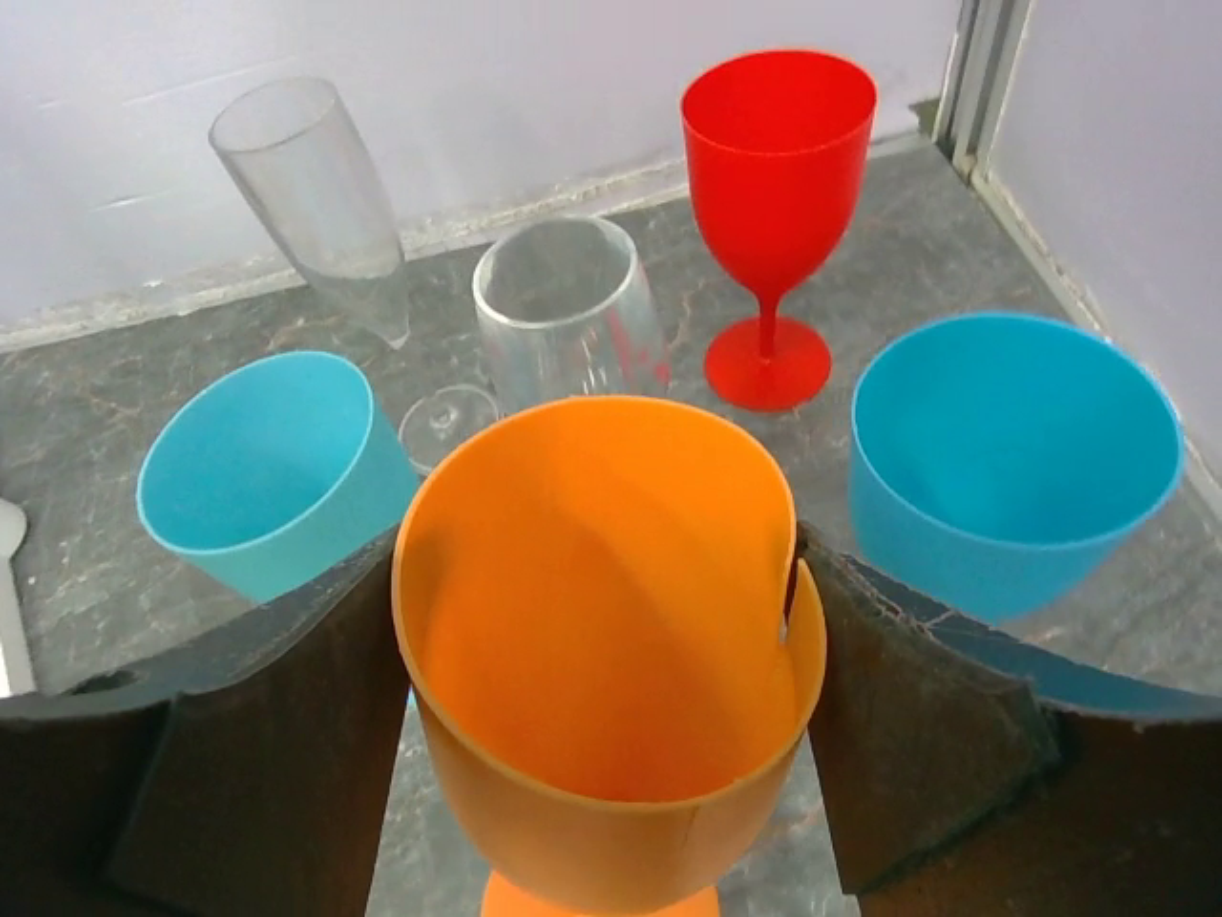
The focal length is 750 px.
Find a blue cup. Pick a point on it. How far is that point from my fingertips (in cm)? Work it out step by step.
Where the fingertips would meet: pixel (601, 545), depth ≈ 14.9 cm
Blue cup: pixel (1016, 447), depth ≈ 25.8 cm
Ahead = object depth - fingertip depth = 25.8 - 14.9 = 10.9 cm
Right of the fingertips ≈ 14.3 cm
Down from the fingertips ≈ -2.1 cm
Total distance = √(ahead² + right² + down²) = √(10.9² + 14.3² + (-2.1)²) = 18.1 cm
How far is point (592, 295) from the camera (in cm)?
28.5
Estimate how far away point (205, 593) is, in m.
0.419
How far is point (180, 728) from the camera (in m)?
0.065
